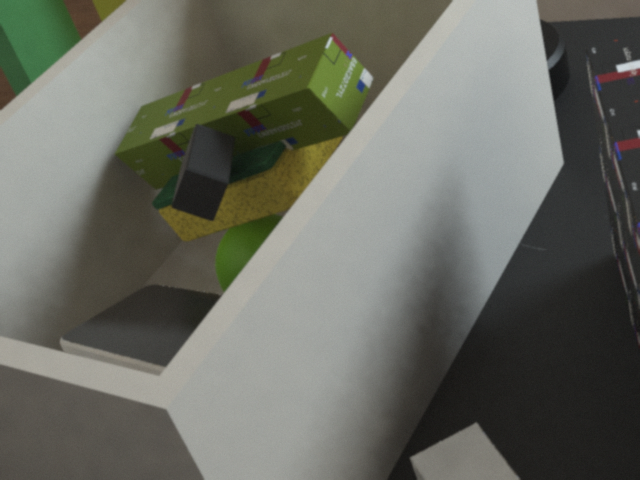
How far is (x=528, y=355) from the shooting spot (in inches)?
23.78

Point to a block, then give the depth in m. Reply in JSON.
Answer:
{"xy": [204, 173], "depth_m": 0.580}

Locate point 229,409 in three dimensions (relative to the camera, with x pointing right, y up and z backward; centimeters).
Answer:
(-3.7, -7.0, -43.7)

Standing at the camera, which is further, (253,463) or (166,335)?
(166,335)

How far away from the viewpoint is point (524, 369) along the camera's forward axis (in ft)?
1.958

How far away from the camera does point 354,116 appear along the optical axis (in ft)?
1.968

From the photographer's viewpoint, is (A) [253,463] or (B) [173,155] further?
(B) [173,155]

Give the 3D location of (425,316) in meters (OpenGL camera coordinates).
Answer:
(0.058, -0.042, -0.579)

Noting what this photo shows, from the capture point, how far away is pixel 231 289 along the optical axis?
0.447 metres

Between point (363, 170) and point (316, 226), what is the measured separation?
4.5 cm

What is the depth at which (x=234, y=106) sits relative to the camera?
0.624 metres

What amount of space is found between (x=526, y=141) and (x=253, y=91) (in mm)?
179

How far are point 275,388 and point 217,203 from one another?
6.13 inches

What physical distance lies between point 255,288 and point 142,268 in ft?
1.052

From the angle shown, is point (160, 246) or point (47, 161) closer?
point (47, 161)

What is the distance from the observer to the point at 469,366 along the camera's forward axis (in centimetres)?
61.0

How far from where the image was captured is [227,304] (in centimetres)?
44.0

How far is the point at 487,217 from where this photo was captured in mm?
633
